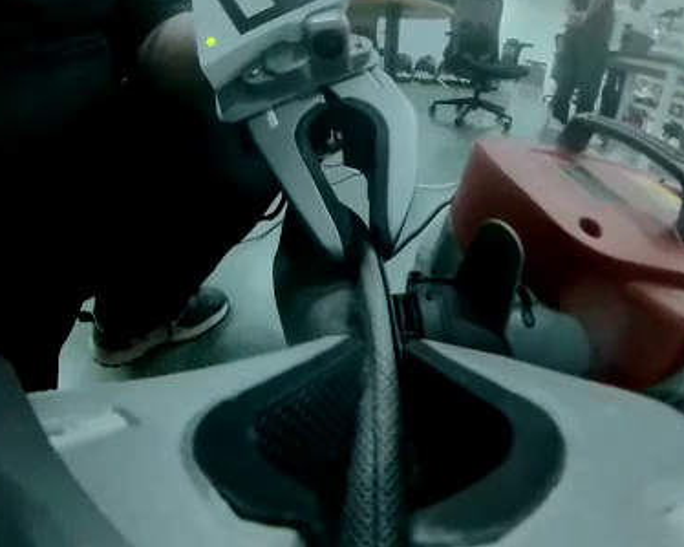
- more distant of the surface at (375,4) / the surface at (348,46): The surface at (375,4).
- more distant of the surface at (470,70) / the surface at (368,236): The surface at (470,70).
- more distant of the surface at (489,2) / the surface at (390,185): The surface at (489,2).
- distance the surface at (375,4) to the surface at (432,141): 30.7 in.
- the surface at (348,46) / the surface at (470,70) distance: 68.1 in.
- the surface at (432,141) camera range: 48.5 in.
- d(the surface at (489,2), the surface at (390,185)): 92.4 in.
